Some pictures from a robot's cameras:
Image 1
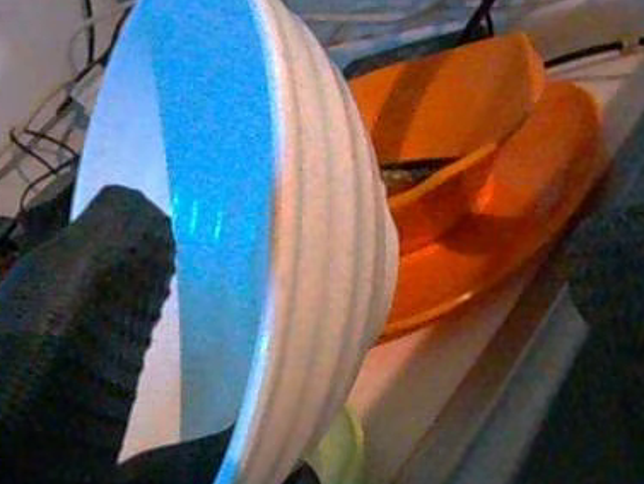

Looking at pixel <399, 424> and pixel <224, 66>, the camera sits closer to pixel <224, 66>.
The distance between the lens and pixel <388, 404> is twenty-nine centimetres.
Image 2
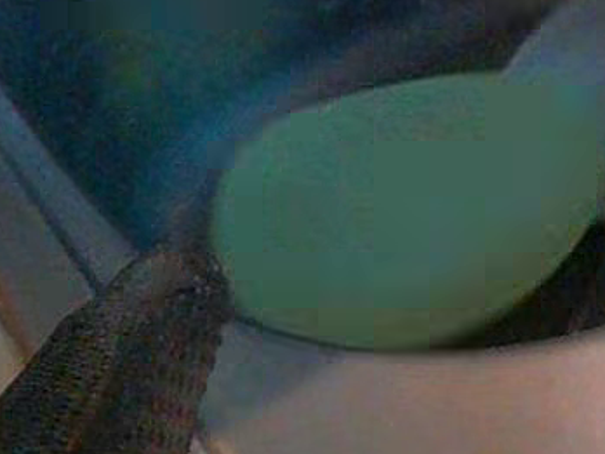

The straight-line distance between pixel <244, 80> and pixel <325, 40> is seven centimetres.
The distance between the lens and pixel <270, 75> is forty-six centimetres.
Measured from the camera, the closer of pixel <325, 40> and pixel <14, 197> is pixel <14, 197>.
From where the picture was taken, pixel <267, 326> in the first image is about fourteen centimetres away.
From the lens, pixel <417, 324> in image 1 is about thirty-one centimetres away.
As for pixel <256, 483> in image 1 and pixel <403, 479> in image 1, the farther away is pixel <403, 479> in image 1.
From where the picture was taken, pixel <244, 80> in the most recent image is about forty-five centimetres away.
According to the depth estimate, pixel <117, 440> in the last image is seven centimetres from the camera.
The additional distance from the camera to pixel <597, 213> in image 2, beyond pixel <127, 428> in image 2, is twenty centimetres.
